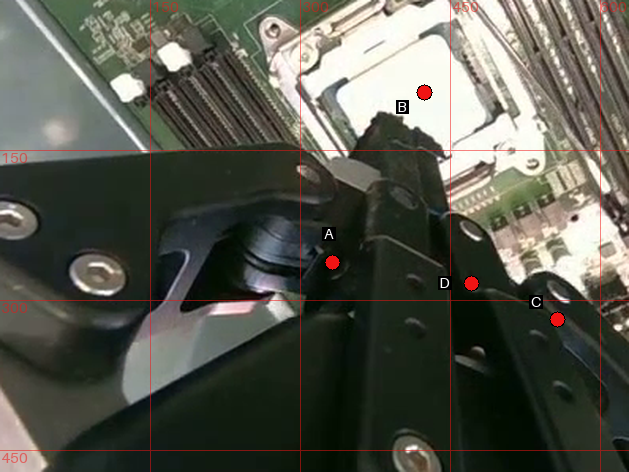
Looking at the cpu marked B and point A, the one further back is the cpu marked B.
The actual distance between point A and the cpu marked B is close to 12.1 cm.
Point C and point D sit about 1.7 cm from each other.
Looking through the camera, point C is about 10.7 cm away.
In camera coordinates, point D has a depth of 10.5 cm.
